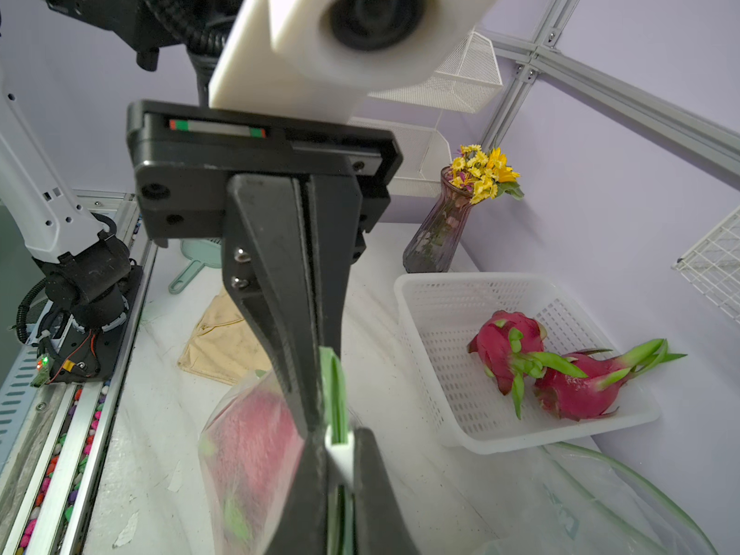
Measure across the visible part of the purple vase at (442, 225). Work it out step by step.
True size ≈ 7.4 cm
Opposite edges: (426, 218), (460, 234)
Size in the image = √((460 − 426)² + (234 − 218)²) = 38 px
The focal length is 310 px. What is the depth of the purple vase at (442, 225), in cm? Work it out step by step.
Distance from the camera = focal length × true size / size in the image = 310 × 7.4 / 38 = 60.4 cm
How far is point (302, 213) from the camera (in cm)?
10.4
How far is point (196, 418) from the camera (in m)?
0.414
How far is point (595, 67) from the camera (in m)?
0.530
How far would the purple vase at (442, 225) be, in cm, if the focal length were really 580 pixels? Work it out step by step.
Distance from the camera = focal length × true size / size in the image = 580 × 7.4 / 38 = 112.9 cm
